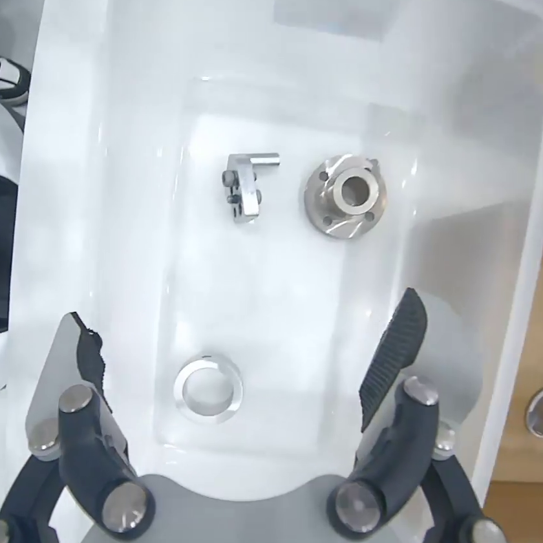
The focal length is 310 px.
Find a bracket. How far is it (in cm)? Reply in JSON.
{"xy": [244, 186], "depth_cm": 19.9}
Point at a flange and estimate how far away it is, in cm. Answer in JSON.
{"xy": [344, 195], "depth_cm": 20.4}
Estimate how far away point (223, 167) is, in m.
0.21
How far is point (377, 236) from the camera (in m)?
0.22
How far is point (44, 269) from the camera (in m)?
0.21
